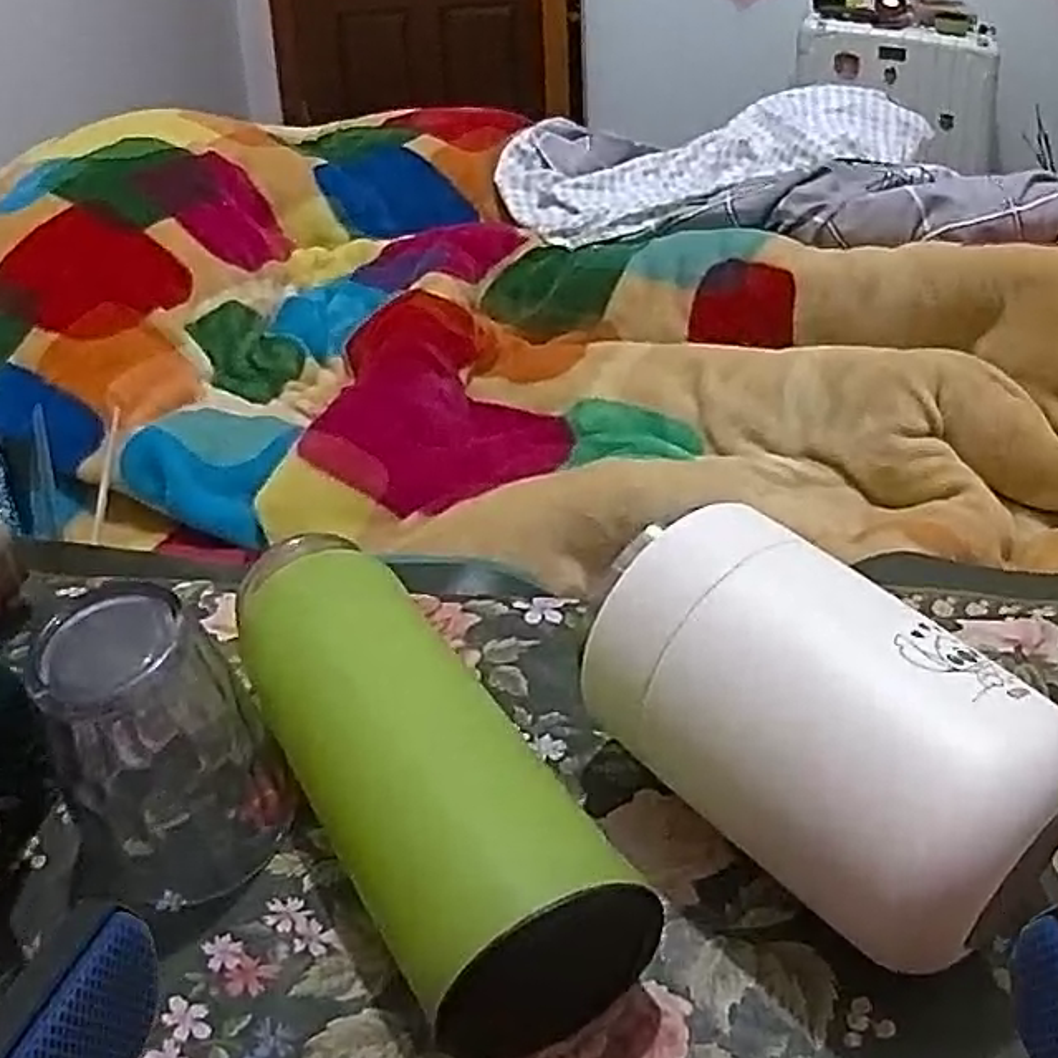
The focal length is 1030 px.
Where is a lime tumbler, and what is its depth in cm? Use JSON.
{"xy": [519, 928], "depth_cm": 22.0}
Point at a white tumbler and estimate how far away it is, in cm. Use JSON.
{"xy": [858, 749], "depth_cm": 23.6}
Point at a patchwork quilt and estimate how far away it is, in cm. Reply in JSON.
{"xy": [260, 330], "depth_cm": 79.9}
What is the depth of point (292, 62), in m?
2.481
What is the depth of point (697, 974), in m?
0.274
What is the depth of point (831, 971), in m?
0.271
